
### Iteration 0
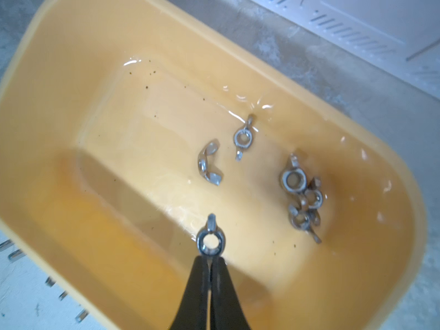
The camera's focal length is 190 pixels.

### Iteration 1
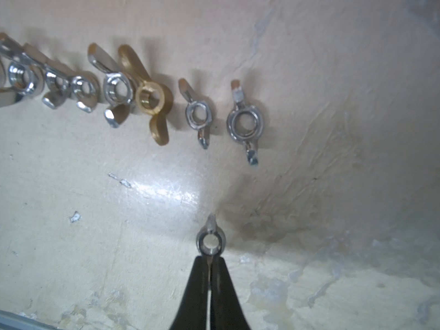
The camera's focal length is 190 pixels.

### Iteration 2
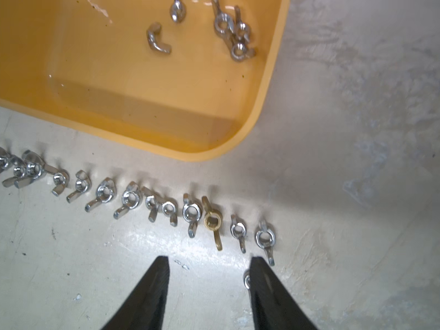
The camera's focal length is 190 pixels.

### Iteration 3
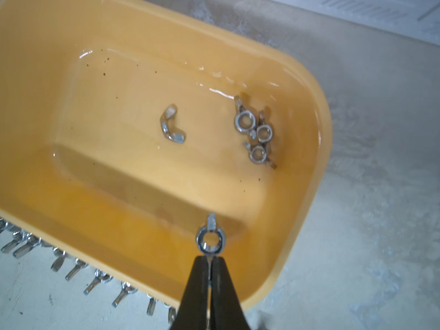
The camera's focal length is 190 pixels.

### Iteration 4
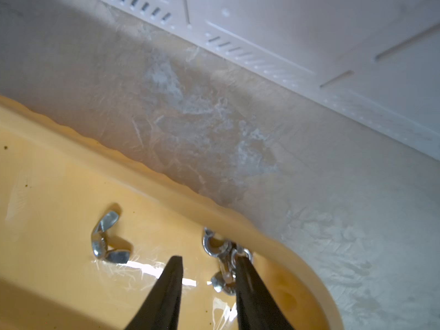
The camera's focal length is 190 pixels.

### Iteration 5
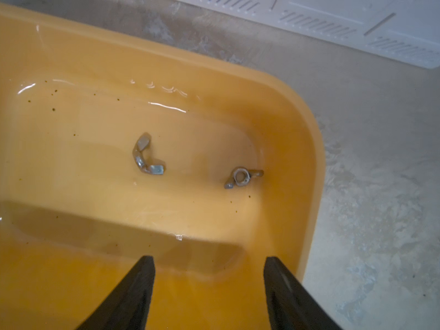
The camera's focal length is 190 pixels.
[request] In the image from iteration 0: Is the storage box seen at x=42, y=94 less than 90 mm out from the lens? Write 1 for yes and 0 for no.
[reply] 0
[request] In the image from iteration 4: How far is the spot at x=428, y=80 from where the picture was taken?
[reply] 75 mm
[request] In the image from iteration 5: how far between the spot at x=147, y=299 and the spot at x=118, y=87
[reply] 147 mm
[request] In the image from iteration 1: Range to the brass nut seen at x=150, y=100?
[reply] 107 mm
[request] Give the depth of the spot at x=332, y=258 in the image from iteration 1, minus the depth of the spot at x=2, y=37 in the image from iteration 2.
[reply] -31 mm
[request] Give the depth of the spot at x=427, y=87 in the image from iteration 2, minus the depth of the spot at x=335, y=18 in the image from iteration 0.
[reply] 54 mm
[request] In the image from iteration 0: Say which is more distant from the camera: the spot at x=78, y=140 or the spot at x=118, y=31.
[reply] the spot at x=78, y=140
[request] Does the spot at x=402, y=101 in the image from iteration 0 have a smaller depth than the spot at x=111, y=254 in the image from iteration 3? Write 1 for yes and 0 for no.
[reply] 0
